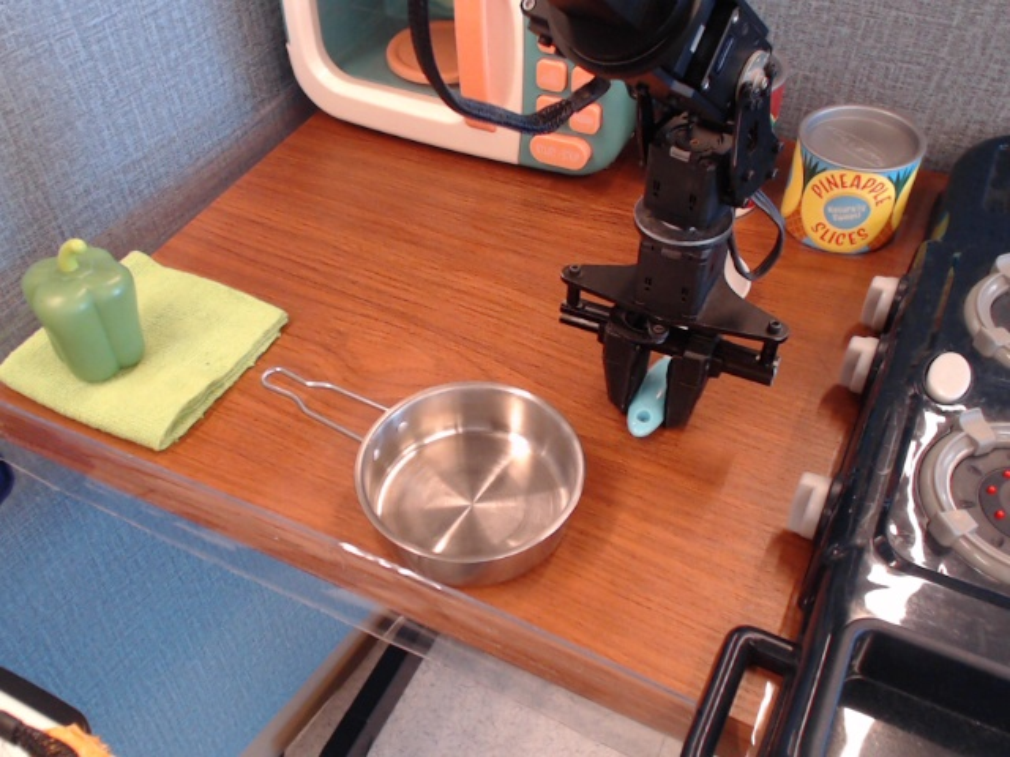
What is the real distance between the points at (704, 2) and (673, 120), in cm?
12.4
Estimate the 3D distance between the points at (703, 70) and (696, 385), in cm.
15.8
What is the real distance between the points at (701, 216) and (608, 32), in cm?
13.3
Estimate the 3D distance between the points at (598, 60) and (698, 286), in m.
0.145
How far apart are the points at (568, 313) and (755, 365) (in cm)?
8.7
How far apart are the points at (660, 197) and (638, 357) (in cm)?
9.9
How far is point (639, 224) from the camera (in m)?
0.381
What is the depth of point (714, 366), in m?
0.420
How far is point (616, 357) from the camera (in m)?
0.435
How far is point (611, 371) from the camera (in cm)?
44.3
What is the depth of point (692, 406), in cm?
43.5
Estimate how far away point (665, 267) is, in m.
0.393
